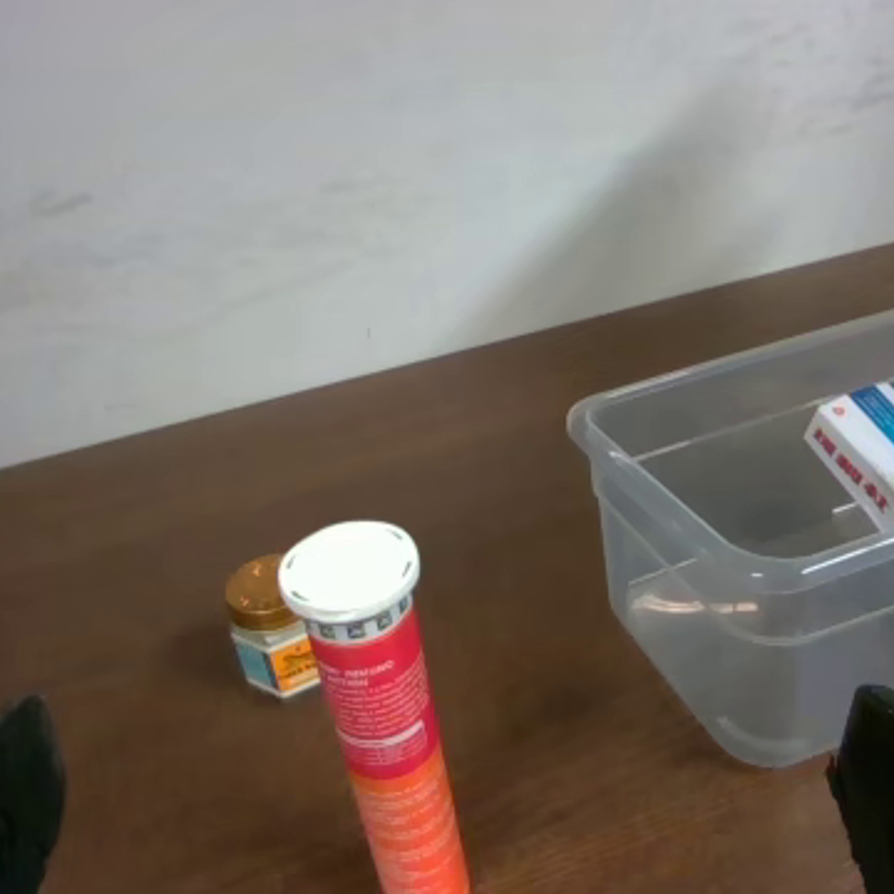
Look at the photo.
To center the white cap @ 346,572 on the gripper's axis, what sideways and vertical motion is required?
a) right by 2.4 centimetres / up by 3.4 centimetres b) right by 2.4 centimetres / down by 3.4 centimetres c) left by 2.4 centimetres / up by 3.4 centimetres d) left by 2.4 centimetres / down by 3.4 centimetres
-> d
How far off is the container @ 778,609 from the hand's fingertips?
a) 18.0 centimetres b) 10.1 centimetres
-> a
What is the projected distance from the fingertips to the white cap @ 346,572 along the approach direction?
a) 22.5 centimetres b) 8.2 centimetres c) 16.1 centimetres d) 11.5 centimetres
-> b
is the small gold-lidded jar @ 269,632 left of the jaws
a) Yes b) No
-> a
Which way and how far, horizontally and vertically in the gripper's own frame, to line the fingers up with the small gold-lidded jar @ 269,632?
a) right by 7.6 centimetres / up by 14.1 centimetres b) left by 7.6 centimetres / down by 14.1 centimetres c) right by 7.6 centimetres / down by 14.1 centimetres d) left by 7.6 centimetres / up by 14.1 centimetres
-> b
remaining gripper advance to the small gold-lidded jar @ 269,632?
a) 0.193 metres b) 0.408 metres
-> a
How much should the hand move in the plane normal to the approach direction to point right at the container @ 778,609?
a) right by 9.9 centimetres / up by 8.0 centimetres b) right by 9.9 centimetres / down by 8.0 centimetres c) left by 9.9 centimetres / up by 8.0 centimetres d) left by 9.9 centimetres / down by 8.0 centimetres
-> b
